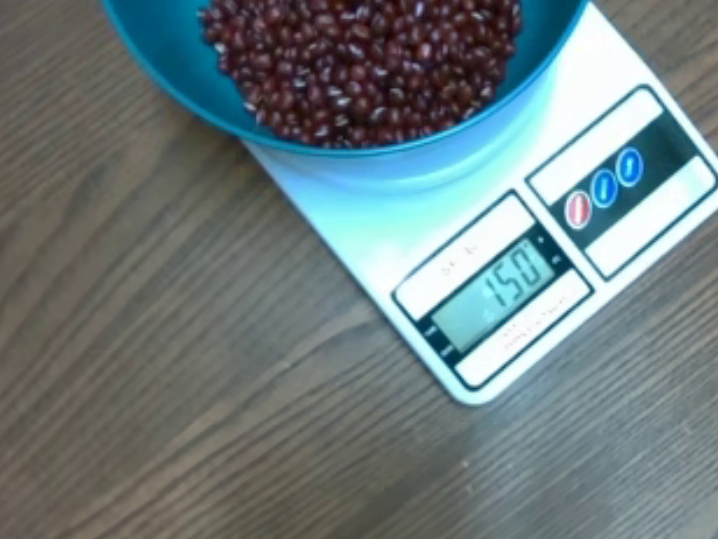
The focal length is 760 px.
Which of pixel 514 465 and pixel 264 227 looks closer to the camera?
pixel 514 465

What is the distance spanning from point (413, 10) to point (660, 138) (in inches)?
4.59

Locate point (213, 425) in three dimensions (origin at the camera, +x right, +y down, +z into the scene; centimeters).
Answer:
(-6.2, 6.7, 33.2)

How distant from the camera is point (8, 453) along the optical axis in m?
0.34

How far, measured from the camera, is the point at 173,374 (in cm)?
33.7

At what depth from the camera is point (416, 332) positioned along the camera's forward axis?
310mm

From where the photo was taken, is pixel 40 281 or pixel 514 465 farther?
pixel 40 281

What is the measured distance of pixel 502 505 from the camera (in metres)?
0.31

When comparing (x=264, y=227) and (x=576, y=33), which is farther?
(x=264, y=227)

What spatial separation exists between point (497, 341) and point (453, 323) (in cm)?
2.0

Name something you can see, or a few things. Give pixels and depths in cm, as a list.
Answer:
- scale (528,253): 31.1 cm

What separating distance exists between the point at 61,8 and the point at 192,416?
0.634ft

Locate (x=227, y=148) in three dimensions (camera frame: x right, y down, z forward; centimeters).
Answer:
(-5.7, -5.3, 35.1)

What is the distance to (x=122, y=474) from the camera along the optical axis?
1.094 feet

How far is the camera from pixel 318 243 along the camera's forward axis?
0.34m

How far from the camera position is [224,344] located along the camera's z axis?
0.34 m

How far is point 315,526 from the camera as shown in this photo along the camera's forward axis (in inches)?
12.65

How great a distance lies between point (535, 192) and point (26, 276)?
223 millimetres
